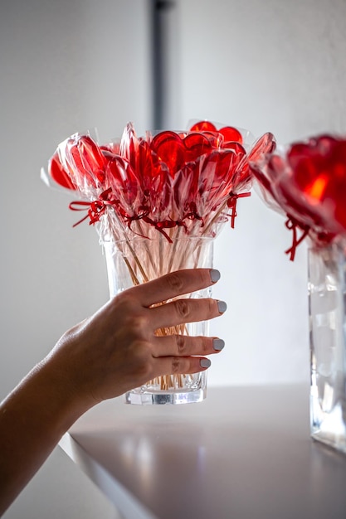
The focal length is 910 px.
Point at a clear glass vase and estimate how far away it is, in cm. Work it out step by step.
Pixel: (149, 268)
Endpoints: (153, 240), (176, 402)
Apparent size = √((176 - 153)² + (402 - 240)²) = 164 px
Real size ≈ 14.3 cm
Distance from the camera = focal length × real size / apparent size = 910 × 14.3 / 164 = 79.3 cm
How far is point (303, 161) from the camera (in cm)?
59.2
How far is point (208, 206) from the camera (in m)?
0.771
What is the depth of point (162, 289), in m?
0.747
